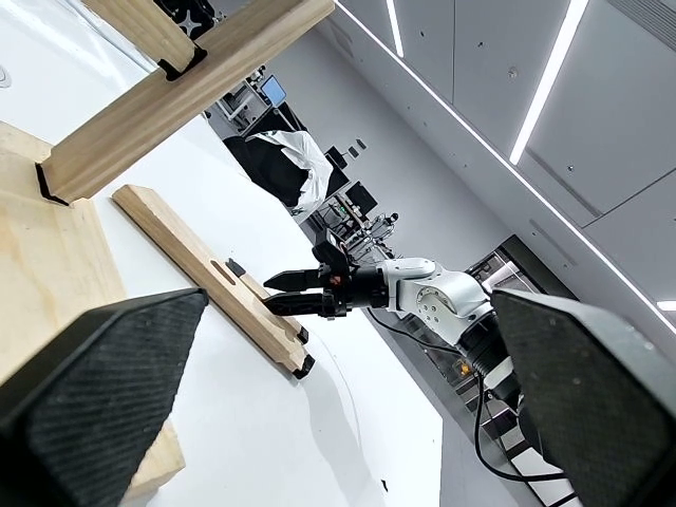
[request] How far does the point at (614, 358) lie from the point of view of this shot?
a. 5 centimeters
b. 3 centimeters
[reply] a
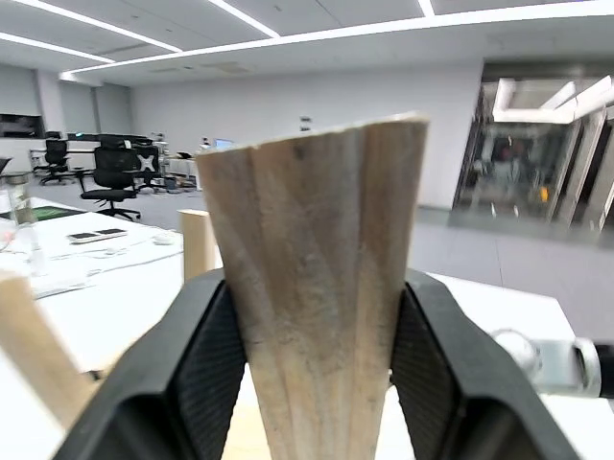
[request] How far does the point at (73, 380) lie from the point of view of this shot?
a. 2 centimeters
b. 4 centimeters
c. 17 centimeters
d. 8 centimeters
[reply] c
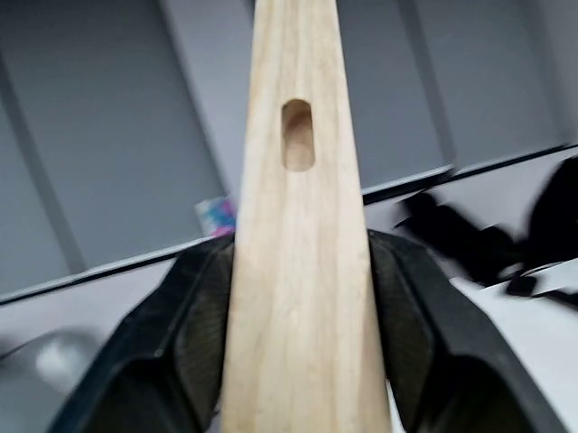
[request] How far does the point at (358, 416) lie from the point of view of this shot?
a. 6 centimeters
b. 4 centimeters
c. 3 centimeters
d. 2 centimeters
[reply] a
